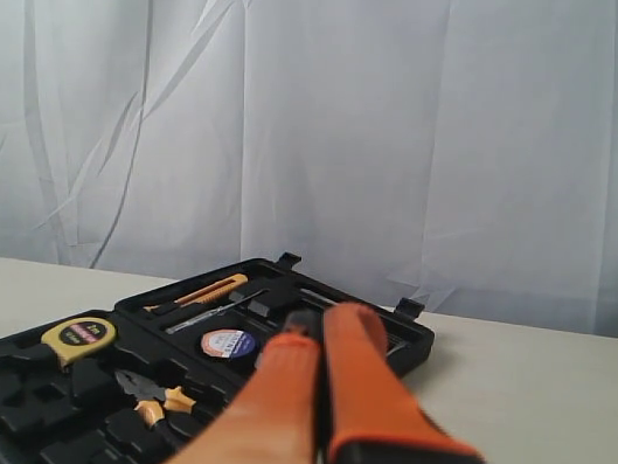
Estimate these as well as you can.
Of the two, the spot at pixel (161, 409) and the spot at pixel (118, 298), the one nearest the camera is the spot at pixel (161, 409).
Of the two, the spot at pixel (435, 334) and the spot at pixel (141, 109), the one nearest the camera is the spot at pixel (435, 334).
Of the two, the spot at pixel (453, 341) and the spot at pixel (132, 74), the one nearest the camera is the spot at pixel (453, 341).
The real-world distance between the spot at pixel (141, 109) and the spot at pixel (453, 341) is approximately 49.1 cm.
